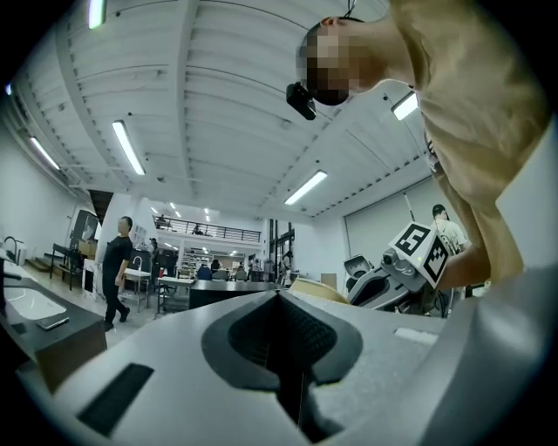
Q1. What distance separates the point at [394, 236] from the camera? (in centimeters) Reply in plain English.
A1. The point at [394, 236] lies at roughly 236.1 centimeters from the camera.

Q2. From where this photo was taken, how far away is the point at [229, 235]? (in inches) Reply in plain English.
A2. Looking through the camera, the point at [229, 235] is about 174.4 inches away.

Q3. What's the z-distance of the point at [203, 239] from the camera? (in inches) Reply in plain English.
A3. The distance between the lens and the point at [203, 239] is 165.4 inches.

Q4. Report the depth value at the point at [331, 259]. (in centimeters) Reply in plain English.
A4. The range from the camera to the point at [331, 259] is 363.6 centimeters.

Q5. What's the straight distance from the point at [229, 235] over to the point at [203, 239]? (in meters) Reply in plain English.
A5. The straight-line distance between the point at [229, 235] and the point at [203, 239] is 0.939 meters.

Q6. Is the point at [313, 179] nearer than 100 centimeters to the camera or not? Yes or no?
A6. No

